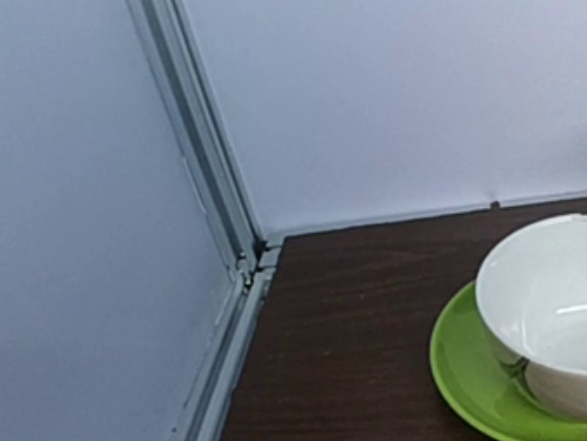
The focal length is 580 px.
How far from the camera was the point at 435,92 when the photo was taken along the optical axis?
441 mm

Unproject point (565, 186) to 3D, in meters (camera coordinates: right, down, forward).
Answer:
(0.228, -0.031, 0.454)

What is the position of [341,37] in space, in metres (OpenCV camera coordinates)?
(0.035, -0.141, 0.433)

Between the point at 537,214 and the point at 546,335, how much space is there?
0.179 meters

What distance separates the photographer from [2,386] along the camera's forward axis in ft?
0.789

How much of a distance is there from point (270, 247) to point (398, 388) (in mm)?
230

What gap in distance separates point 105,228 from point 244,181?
0.179 meters

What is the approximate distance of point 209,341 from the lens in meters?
0.434

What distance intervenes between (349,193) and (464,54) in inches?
6.01

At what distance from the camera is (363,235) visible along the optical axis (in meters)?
0.465

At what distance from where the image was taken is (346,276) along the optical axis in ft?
1.380

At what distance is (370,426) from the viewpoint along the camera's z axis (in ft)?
0.963

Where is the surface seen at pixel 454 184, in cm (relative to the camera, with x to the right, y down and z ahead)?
(13.4, -3.1, 47.6)

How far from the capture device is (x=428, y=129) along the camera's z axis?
457mm

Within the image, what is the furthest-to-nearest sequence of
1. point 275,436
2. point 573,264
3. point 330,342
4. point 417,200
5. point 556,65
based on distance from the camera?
point 417,200
point 556,65
point 330,342
point 275,436
point 573,264

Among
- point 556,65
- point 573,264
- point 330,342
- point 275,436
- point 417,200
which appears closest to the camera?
point 573,264

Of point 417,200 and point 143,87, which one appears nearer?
point 143,87

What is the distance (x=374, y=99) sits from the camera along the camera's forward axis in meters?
0.452

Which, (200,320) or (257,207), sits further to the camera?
(257,207)

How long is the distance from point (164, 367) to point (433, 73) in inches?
11.54

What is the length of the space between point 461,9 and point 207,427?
0.339 m

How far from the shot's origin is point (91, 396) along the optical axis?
0.990 ft

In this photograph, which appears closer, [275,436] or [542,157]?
[275,436]
